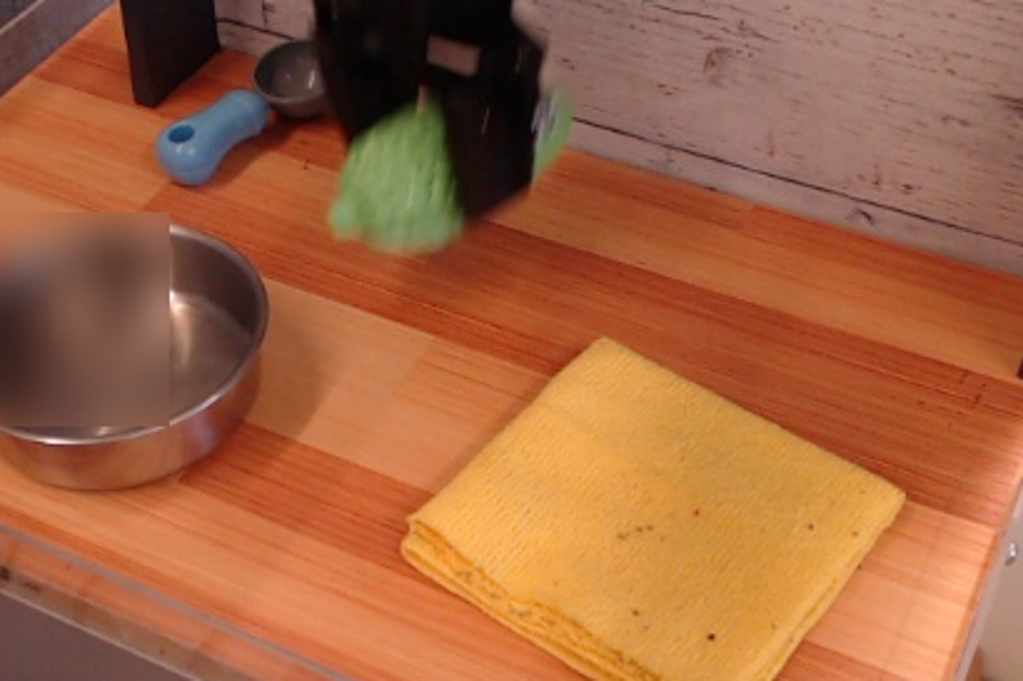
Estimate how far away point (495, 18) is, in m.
0.449
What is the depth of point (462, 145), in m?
0.459
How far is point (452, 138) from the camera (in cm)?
46.1
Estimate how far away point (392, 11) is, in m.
0.453
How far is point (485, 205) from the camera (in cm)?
47.4
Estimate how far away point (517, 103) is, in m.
0.446
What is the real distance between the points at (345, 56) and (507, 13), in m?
0.061
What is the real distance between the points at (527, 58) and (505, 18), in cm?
2.3
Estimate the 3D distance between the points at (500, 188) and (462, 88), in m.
0.044
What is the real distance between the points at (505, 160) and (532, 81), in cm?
4.2
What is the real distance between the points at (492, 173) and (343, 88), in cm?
5.8
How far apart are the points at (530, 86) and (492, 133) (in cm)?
2.1
